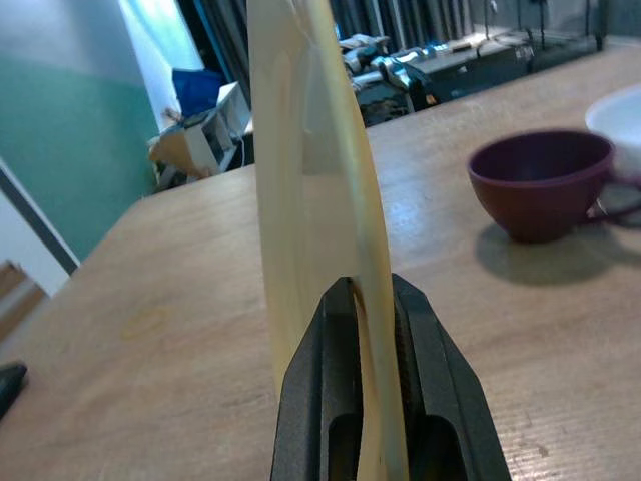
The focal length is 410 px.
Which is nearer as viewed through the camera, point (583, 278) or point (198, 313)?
point (583, 278)

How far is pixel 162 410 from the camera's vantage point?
0.933 feet

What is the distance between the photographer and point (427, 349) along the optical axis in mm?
75

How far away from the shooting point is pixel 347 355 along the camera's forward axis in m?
0.074

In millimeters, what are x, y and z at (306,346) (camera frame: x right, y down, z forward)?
(-3, 21, 79)

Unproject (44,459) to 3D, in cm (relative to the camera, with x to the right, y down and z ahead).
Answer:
(-19.1, 15.4, 28.0)

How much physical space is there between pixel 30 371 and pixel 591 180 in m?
0.481

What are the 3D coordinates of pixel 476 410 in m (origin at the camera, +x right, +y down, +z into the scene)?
(0.026, 0.029, 0.067)

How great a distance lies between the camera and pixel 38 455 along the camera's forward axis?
284 mm

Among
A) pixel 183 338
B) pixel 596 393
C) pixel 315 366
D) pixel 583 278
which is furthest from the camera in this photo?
pixel 183 338

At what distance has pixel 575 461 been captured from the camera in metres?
0.181

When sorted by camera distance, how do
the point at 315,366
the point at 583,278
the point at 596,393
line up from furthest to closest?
the point at 583,278 → the point at 596,393 → the point at 315,366

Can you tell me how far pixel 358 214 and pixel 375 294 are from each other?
0.016 m

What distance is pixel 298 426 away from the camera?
65 millimetres

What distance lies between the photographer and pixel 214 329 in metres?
0.341

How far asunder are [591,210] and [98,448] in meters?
0.375

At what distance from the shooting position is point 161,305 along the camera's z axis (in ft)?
1.319

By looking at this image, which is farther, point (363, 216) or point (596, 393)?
point (596, 393)

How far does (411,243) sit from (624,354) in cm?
17.4

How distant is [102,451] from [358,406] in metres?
0.277

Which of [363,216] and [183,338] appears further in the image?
[183,338]

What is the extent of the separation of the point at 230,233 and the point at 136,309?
133 millimetres

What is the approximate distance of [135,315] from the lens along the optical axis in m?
0.402
